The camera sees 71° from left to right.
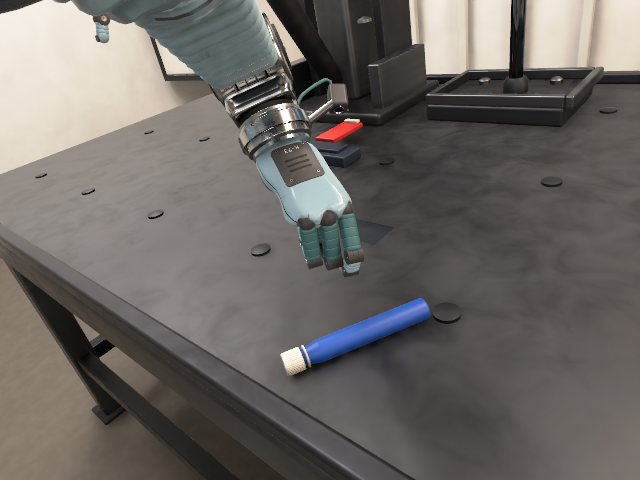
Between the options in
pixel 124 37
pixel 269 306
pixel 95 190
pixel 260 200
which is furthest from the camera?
pixel 124 37

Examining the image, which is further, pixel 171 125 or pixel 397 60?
pixel 171 125

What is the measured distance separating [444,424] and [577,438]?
9.2 cm

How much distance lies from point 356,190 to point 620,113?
1.682 feet

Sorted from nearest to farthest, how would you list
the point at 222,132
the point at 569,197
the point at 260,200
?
the point at 569,197, the point at 260,200, the point at 222,132

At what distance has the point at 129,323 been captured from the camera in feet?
1.65

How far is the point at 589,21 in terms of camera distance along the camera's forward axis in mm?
2078

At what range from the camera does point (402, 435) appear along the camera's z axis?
0.35 meters

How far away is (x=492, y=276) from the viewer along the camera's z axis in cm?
49.3

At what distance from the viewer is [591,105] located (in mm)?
878

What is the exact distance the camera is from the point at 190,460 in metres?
1.03

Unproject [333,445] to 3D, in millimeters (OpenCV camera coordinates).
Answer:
(10, 149, 327)

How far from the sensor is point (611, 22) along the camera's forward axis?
6.822 feet

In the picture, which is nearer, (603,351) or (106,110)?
(603,351)

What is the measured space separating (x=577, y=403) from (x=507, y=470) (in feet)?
0.27

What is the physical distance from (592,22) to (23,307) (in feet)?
10.07

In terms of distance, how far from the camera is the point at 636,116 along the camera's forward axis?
0.79 meters

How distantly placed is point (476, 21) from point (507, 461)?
262.3 cm

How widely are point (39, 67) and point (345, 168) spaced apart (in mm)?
2931

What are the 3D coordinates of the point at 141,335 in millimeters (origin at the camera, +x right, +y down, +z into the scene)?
(-191, 102, 483)

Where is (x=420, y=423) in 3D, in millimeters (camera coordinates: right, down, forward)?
(79, 145, 356)

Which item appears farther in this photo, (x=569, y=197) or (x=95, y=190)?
(x=95, y=190)

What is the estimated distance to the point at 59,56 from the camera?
9.717 ft
